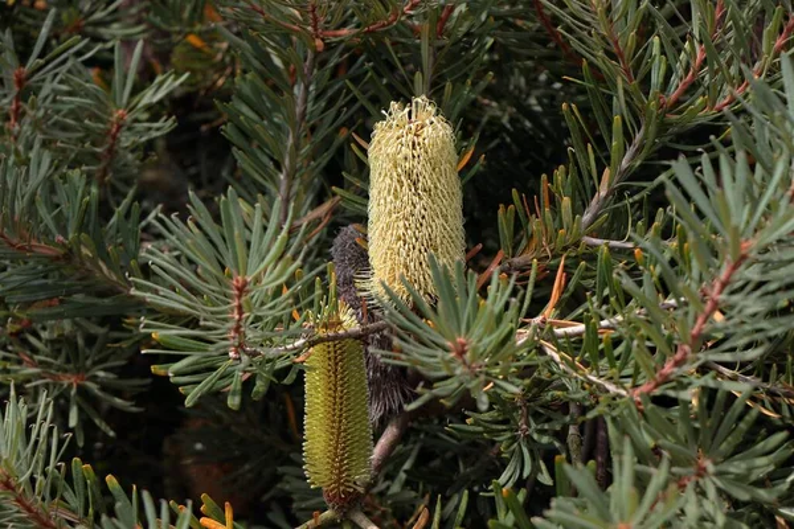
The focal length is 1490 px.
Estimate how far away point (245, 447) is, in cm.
105.8
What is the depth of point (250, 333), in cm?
70.2
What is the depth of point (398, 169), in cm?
73.7
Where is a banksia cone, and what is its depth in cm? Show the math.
Location: (412, 200)
Edge pixels: (406, 300), (417, 99)
Size in the image = √((417 - 406)² + (300 - 99)²) = 201 px
Real size ≈ 10.0 cm
Distance = focal length × real size / size in the image = 1490 × 10.0 / 201 = 74.1 cm
